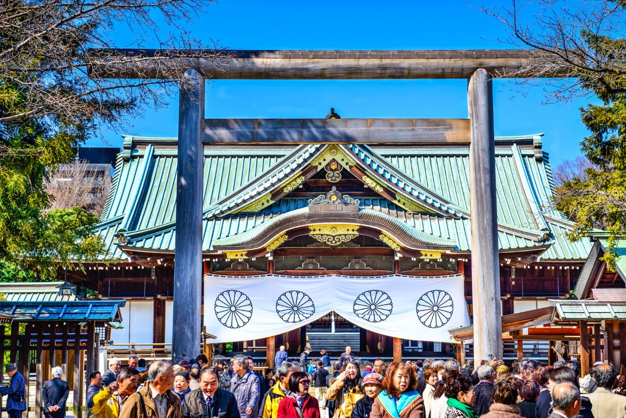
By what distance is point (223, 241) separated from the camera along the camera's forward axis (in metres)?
18.4

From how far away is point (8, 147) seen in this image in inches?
366

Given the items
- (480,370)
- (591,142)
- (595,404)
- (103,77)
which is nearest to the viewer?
(595,404)

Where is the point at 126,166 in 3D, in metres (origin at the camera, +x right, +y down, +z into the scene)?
(-6.27, -1.44, 25.18)

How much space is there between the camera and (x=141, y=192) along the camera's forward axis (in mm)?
23391

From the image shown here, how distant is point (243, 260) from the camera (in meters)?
19.2

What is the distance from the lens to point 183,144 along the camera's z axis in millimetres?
11198

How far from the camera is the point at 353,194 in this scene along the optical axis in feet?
66.0

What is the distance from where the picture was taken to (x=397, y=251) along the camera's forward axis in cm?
1881

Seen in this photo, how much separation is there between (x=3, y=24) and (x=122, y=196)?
17085mm

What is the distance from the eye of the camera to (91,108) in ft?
27.8

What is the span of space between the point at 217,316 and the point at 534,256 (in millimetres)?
8208

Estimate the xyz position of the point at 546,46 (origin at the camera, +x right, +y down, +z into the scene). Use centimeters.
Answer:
(268, -187, 854)

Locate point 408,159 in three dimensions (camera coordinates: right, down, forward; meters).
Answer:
(3.25, -1.69, 25.24)

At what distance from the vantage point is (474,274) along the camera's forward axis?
38.0 ft

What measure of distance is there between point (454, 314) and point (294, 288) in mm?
4017

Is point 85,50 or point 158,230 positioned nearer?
point 85,50

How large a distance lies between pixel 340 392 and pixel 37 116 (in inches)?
184

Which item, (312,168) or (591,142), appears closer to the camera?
(591,142)

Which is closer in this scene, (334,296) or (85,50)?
(85,50)

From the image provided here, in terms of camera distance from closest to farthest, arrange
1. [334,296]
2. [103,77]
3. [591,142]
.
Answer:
[103,77], [591,142], [334,296]

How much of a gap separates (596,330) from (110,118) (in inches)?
368

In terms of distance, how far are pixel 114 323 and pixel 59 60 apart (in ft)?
42.5
